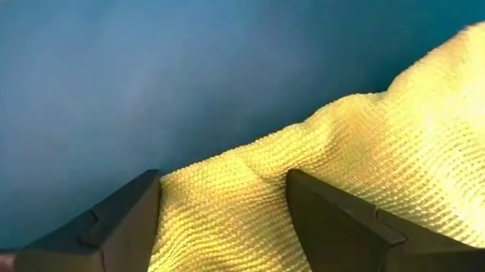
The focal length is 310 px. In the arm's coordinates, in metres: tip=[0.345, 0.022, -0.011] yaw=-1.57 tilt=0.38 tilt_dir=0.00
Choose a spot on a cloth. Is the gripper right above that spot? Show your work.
Cloth: pixel (403, 144)
Where the gripper would land: (233, 185)
Error right in the picture ≈ 0.053 m
Error up in the picture ≈ 0.014 m
Picture right, in the arm's axes = (cos(yaw), sin(yaw)) = (cos(-1.57), sin(-1.57)) = (0.001, -1.000)
Picture up, in the arm's axes = (-sin(yaw), cos(yaw)) = (1.000, 0.001)
Move = error right · picture right + error up · picture up = 0.053 · (0.001, -1.000) + 0.014 · (1.000, 0.001) = (0.014, -0.053) m
Target = tip + move = (0.345, 0.022) + (0.014, -0.053) = (0.359, -0.031) m
Distance to move = √(0.014² + (-0.053)²) = 0.055 m
Lined up (within 0.02 m)? 0.055 ≥ 0.02, so no
